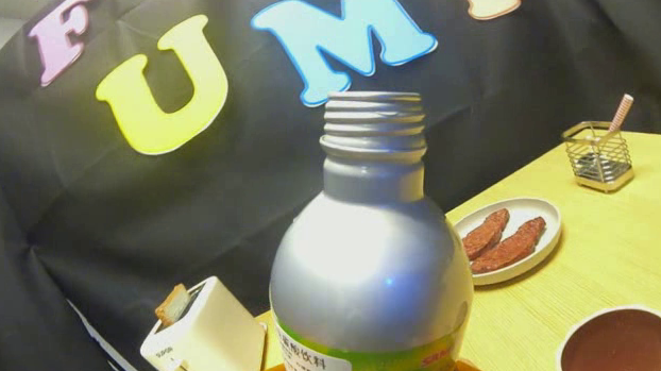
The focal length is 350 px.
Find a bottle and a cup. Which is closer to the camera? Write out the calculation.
Bottle: at (369, 301), depth: about 8.2 cm
Cup: at (620, 367), depth: about 18.7 cm
Compare the depths: 8.2 < 18.7
Answer: bottle
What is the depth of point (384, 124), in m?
0.082
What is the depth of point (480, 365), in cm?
31.8
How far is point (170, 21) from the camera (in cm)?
54.4
